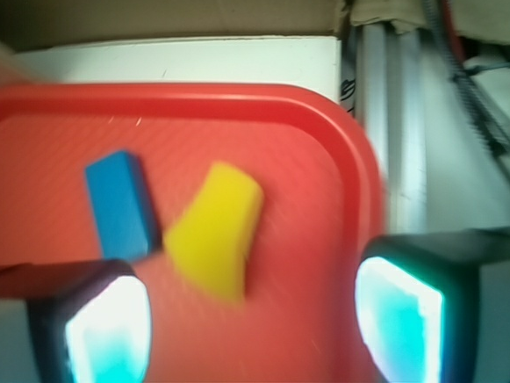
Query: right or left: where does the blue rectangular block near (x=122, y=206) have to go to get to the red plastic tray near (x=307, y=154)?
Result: Right.
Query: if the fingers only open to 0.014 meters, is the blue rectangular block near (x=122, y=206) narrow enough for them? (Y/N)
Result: N.
